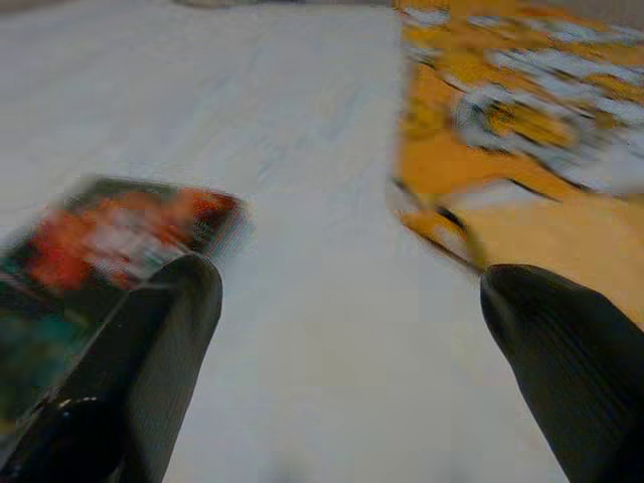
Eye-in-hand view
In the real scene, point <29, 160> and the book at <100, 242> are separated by 18.9 cm, point to point.
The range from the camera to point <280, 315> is 25.5 cm.
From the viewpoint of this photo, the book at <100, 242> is 27.8 cm away.
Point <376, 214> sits 33.6 cm from the camera.
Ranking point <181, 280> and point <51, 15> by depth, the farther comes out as point <51, 15>.
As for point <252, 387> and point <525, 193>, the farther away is point <525, 193>.
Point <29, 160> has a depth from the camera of 38.9 cm.
